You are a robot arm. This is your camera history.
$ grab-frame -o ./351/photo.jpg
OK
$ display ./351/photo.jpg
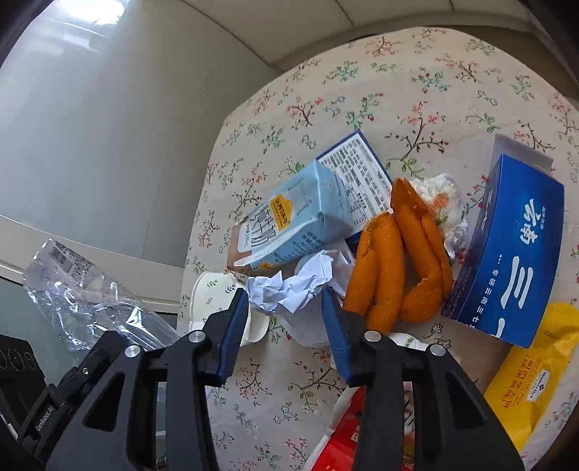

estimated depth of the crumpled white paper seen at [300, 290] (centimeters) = 11.8
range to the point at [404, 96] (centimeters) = 14.2
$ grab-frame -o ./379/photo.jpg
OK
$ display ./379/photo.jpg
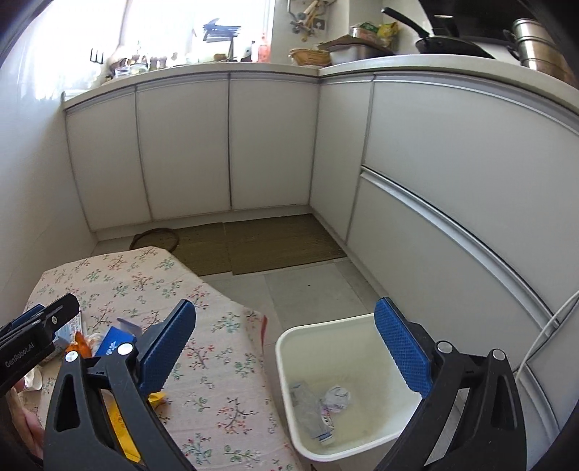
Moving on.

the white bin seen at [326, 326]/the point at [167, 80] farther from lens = point at [167, 80]
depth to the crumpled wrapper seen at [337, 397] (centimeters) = 38.7
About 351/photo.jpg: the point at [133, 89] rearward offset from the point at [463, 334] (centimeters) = 25.3
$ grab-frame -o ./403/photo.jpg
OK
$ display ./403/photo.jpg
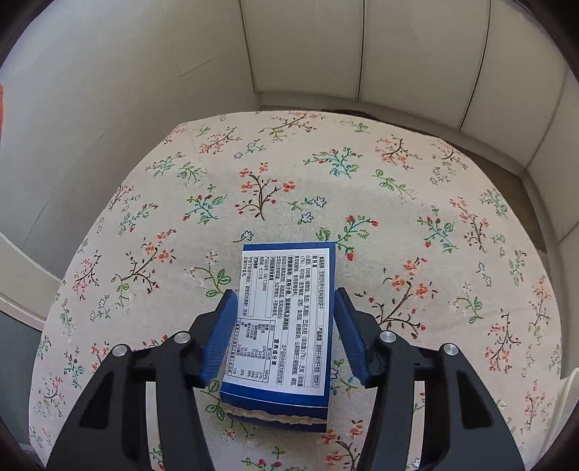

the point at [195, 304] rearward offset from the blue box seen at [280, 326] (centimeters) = 4.0
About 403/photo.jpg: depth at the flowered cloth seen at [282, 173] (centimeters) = 19.0
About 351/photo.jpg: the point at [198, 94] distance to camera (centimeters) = 49.6
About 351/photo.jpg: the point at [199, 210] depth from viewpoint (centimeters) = 29.7
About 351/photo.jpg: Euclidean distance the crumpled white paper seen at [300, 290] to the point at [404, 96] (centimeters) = 17.7
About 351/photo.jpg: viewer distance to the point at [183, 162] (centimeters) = 47.9
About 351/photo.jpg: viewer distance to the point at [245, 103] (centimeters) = 29.4
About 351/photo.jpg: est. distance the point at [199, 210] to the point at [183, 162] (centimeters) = 26.5
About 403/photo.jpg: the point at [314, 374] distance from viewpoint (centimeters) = 8.9
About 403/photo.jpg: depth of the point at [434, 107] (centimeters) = 52.0
